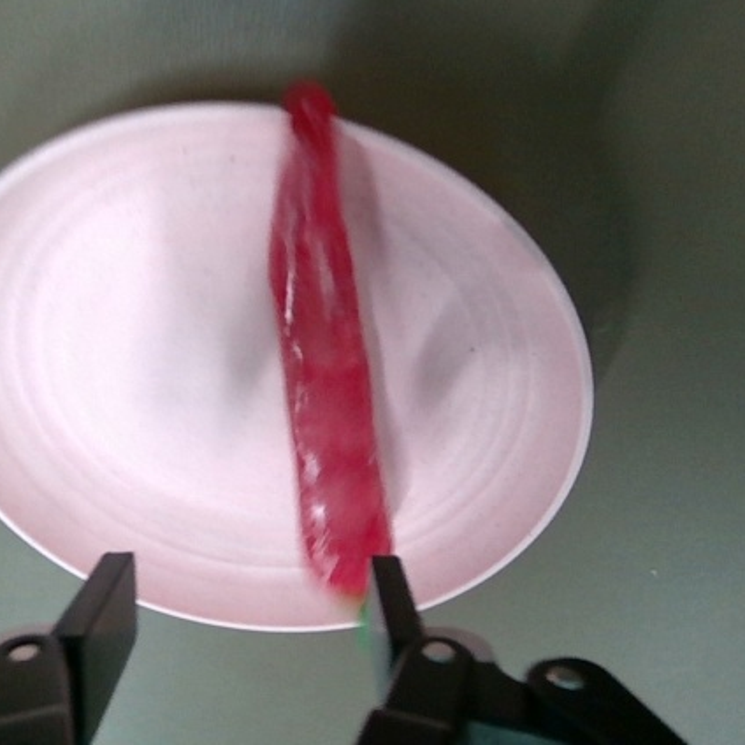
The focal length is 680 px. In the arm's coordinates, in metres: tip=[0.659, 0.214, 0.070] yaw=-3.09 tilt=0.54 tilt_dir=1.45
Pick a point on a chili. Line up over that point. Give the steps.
Chili: pixel (329, 375)
Spot straight below the gripper: (282, 399)
Offset right in the image ≈ 0.016 m
Offset up in the image ≈ 0.024 m
Image right, in the arm's axes = (cos(yaw), sin(yaw)) = (cos(-3.09), sin(-3.09)) = (-0.999, -0.052)
Image up, in the arm's axes = (-sin(yaw), cos(yaw)) = (0.052, -0.999)
Move = offset right × image right + offset up × image up = 0.016 × (-0.999, -0.052) + 0.024 × (0.052, -0.999) = (-0.015, -0.025) m
New position = tip + move = (0.659, 0.214) + (-0.015, -0.025) = (0.644, 0.189) m
Length of the move = √((-0.015)² + (-0.025)²) = 0.029 m
Already lined up (within 0.02 m)? 0.029 ≥ 0.02, so no
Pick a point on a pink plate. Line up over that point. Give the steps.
Pink plate: pixel (113, 394)
Spot straight below the gripper: (282, 399)
Offset right in the image ≈ -0.057 m
Offset up in the image ≈ -0.002 m
Image right, in the arm's axes = (cos(yaw), sin(yaw)) = (cos(-3.09), sin(-3.09)) = (-0.999, -0.052)
Image up, in the arm's axes = (-sin(yaw), cos(yaw)) = (0.052, -0.999)
Move = offset right × image right + offset up × image up = -0.057 × (-0.999, -0.052) + (-0.002) × (0.052, -0.999) = (0.057, 0.005) m
New position = tip + move = (0.659, 0.214) + (0.057, 0.005) = (0.716, 0.219) m
Length of the move = √(0.057² + 0.005²) = 0.057 m
Already lined up (within 0.02 m)? 0.057 ≥ 0.02, so no
